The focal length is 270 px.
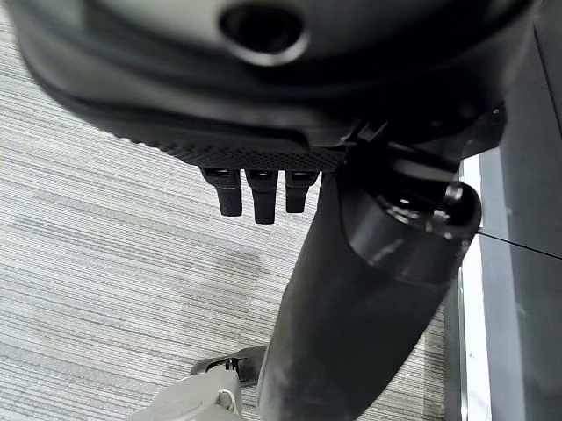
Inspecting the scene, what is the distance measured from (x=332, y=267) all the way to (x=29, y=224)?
73.6 centimetres

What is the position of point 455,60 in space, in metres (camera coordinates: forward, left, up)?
(0.050, -0.031, 0.030)

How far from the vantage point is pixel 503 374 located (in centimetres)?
50.3

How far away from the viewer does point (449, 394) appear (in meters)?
0.59

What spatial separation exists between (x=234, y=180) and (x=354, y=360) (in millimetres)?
86

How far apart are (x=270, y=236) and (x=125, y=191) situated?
0.35 m

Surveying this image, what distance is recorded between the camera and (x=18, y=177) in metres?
0.58

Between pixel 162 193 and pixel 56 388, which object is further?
pixel 162 193

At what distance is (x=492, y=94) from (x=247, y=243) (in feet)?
2.03

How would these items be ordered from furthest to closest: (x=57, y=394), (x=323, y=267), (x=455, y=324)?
(x=455, y=324)
(x=57, y=394)
(x=323, y=267)

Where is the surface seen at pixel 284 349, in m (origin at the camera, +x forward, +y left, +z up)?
(0.112, 0.003, -0.054)

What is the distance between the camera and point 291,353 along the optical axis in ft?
0.35

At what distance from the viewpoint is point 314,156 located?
0.263 ft

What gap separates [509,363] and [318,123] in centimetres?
68.2

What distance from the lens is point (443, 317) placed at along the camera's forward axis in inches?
26.95

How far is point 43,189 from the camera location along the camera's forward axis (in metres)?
0.59

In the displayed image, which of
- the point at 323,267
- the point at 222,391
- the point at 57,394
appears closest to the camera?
the point at 323,267

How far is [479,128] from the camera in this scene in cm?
6.5

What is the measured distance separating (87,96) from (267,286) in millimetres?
596

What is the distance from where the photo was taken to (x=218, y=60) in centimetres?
5.0

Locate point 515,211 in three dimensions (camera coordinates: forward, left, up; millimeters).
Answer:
(662, -552, 21)

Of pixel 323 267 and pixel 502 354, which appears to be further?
pixel 502 354
